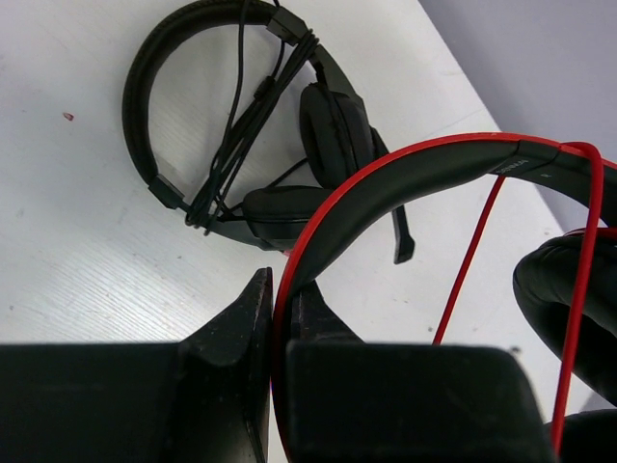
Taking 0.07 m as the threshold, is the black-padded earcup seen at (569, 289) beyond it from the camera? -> Yes.
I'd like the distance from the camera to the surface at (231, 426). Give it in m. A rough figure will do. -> Close to 0.06 m.
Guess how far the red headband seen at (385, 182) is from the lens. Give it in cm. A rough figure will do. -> About 12 cm.
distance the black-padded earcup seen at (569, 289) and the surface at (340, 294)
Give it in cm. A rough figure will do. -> 25 cm or so.
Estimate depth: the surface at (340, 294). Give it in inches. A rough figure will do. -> About 15 in.
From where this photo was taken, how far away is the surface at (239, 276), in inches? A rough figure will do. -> 13 in, roughly.
